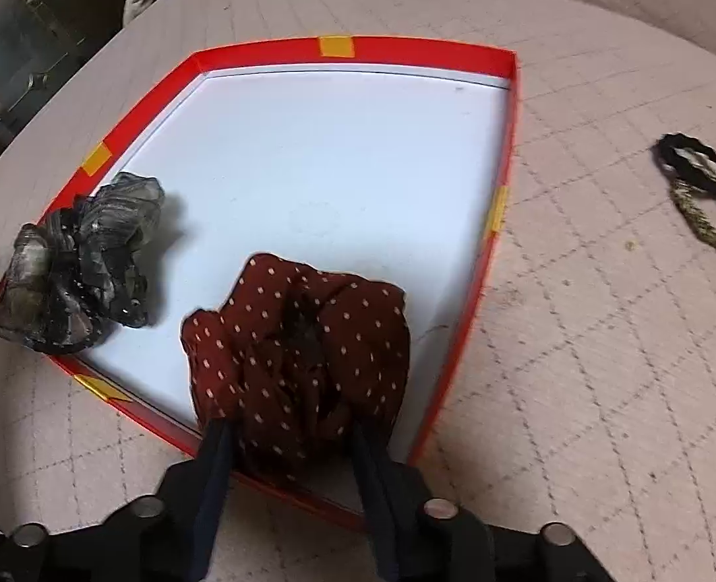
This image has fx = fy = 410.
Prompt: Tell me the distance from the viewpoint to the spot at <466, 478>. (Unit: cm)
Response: It's about 13.1 cm away.

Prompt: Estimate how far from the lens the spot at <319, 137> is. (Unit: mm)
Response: Looks like 229 mm.

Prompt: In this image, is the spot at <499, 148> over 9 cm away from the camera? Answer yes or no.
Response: Yes.

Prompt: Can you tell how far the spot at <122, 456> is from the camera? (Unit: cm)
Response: Estimated at 14.9 cm.

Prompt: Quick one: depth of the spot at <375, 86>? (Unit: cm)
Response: It's about 24.9 cm away.

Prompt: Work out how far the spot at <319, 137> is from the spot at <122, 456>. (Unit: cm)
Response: Best guess: 20.2 cm.

